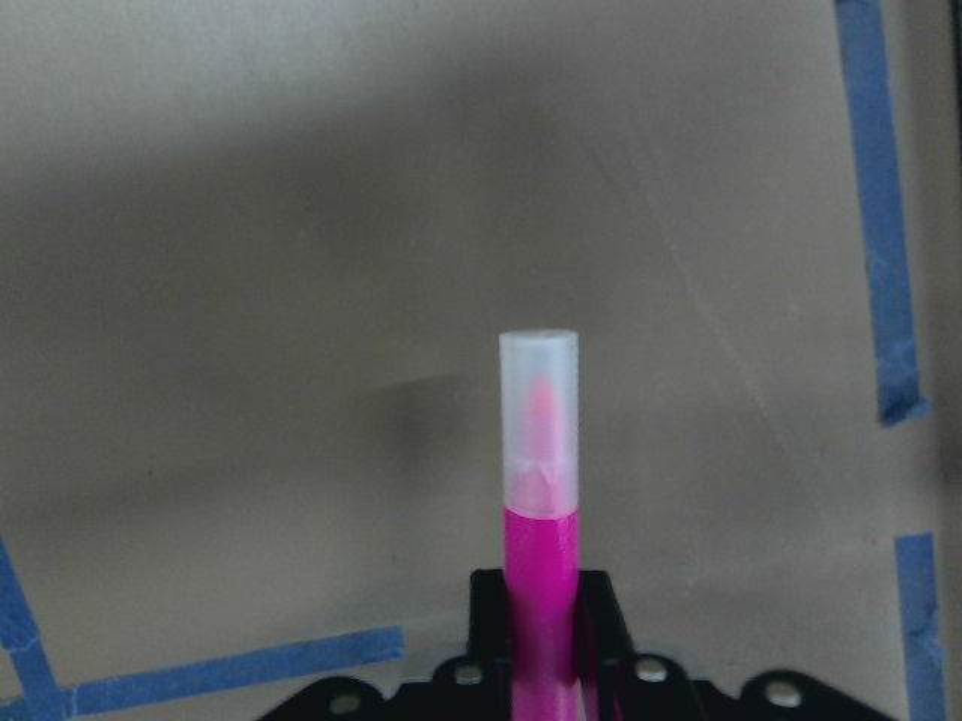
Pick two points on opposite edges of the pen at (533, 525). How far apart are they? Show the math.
Real size ≈ 1.4 cm
Edge pixels: (505, 526), (575, 525)
Size in pixels = sqrt((575 - 505)^2 + (526 - 525)^2) = 70 px
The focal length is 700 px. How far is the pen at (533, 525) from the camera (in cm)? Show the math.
Distance = focal length * real size / size in pixels = 700 * 1.4 / 70 = 14.0 cm
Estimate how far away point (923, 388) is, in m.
0.167
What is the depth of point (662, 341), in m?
0.166
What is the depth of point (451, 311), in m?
0.165
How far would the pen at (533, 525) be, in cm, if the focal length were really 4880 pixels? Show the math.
Distance = focal length * real size / size in pixels = 4880 * 1.4 / 70 = 97.6 cm
